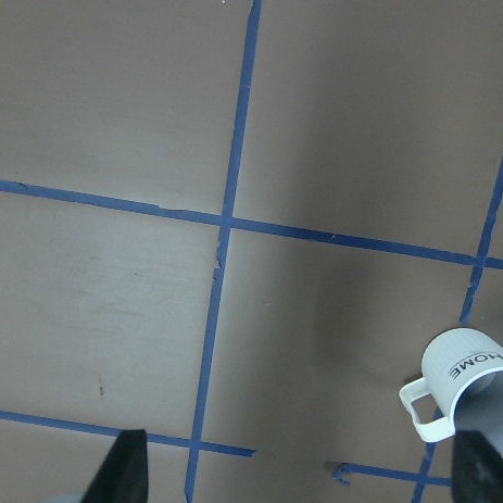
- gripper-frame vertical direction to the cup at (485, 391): down
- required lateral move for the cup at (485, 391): right
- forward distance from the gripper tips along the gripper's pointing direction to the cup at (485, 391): 31.4 centimeters
